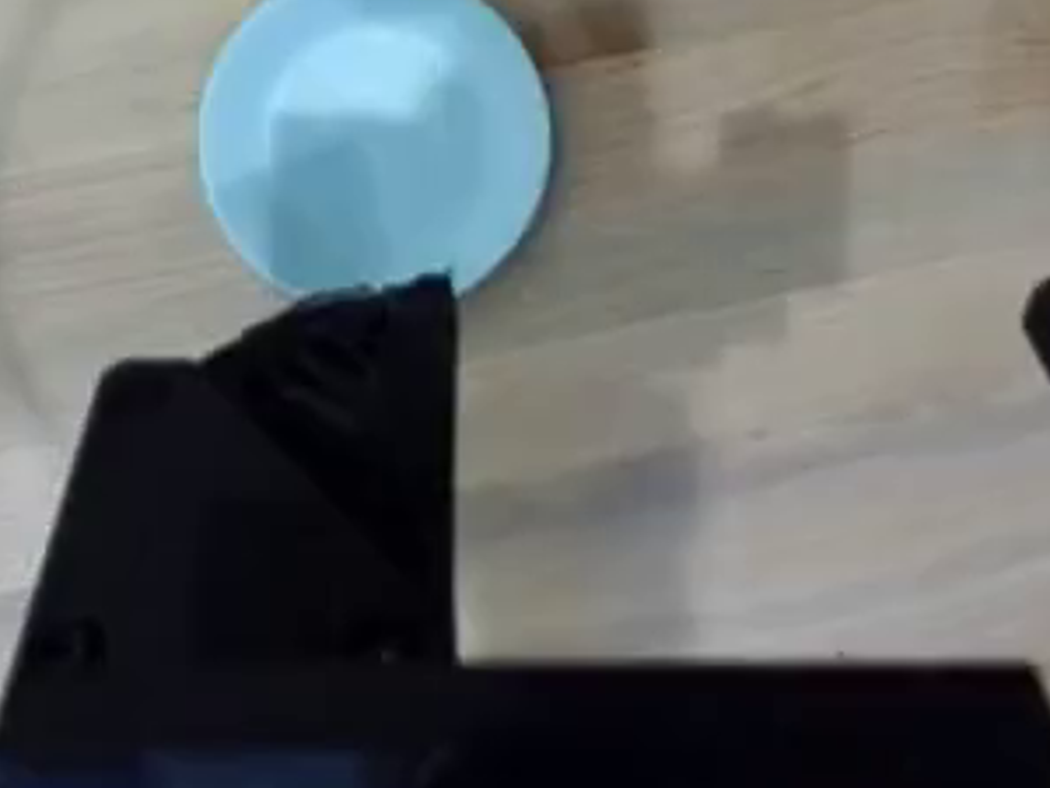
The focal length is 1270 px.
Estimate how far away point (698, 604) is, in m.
0.45
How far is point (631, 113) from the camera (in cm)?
42.9
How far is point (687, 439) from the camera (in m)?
0.45
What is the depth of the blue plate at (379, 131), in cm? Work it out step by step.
Real span ≈ 11.6 cm
Edge pixels: (197, 134), (550, 126)
Span in pixels = sqrt((550 - 197)^2 + (134 - 126)^2) = 353 px
Depth = focal length * real span / span in pixels = 1270 * 11.6 / 353 = 41.7 cm
